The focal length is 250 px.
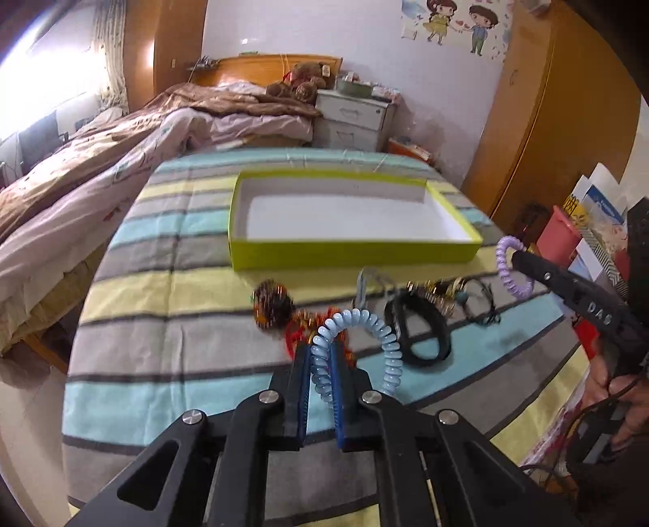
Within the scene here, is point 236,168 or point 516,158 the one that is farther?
point 516,158

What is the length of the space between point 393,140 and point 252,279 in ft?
5.212

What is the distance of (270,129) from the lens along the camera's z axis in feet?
3.091

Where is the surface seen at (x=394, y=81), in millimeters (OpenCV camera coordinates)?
(485, -1354, 1208)

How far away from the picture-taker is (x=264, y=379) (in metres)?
0.151

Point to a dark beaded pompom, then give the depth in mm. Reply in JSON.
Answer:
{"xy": [272, 304], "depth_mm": 176}

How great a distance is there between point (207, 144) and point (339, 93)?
0.807 m

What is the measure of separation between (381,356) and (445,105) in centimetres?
177.6

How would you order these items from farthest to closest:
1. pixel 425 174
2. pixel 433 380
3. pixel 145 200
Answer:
pixel 425 174 → pixel 145 200 → pixel 433 380

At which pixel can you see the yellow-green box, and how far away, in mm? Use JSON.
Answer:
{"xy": [353, 253], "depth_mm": 223}

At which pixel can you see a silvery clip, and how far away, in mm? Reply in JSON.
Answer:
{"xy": [362, 284], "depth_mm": 199}

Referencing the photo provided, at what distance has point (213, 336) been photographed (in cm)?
16.7

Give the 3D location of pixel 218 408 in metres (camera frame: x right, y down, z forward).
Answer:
(-0.064, 0.077, 0.131)

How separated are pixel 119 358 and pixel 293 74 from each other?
1.729 m

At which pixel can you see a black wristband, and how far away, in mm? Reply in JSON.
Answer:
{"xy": [418, 337], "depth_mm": 192}

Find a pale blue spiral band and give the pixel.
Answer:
[365,328]

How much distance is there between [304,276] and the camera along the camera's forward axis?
0.718ft

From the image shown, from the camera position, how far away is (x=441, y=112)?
1233 mm

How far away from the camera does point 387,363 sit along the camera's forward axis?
13.4 centimetres

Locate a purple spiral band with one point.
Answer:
(511, 268)

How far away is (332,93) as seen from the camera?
1.062 metres

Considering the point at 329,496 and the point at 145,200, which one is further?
the point at 145,200

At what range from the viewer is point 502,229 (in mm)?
872
